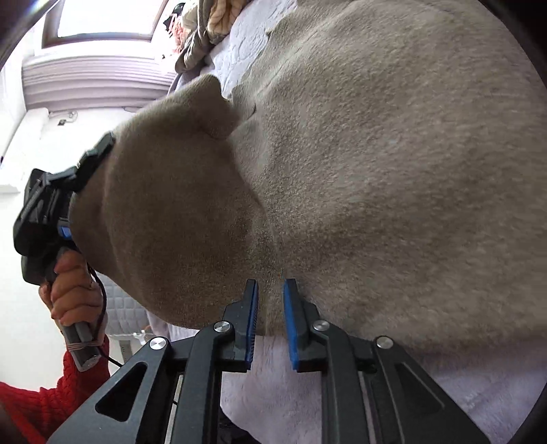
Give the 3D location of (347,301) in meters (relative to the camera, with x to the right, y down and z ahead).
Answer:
(0.039, 0.034, 0.094)

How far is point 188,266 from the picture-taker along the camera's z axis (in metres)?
0.146

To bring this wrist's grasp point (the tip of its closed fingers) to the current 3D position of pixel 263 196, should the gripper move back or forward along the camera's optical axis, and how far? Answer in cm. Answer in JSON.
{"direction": "forward", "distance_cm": 2.2}

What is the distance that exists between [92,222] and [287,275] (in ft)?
0.558

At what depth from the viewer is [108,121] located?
142.5 cm

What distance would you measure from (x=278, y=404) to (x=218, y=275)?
0.107 metres

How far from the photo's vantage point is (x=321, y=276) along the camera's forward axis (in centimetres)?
10.9

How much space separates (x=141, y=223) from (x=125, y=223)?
0.015m

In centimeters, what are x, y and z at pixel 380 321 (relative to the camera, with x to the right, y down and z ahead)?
(4.9, 3.9, 7.6)

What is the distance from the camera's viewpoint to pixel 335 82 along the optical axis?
0.095m

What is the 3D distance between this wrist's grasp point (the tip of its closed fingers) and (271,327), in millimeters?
27

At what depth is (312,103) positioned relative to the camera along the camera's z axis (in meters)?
0.112

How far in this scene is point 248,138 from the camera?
173 millimetres

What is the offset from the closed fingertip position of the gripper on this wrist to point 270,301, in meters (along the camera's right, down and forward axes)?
(0.000, 0.010, 0.005)

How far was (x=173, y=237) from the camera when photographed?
145 mm

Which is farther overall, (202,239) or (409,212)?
(202,239)

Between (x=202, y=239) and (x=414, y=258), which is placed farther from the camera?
(x=202, y=239)

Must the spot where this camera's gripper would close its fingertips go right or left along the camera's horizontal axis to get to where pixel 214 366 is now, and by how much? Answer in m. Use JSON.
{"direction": "left", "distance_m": 0.019}

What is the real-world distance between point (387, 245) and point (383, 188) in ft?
0.078

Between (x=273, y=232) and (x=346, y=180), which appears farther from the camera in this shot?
(x=273, y=232)

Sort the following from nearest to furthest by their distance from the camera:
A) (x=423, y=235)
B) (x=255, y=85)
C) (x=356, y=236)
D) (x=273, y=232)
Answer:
(x=423, y=235), (x=356, y=236), (x=273, y=232), (x=255, y=85)

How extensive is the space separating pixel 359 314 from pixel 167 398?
8.9cm

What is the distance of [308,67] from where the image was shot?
0.357 feet

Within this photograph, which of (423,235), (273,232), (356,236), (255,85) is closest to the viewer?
(423,235)

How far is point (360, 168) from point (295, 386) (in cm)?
12.8

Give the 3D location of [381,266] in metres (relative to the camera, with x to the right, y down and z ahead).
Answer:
(0.049, 0.015, 0.081)

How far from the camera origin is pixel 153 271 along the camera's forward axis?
0.141 metres
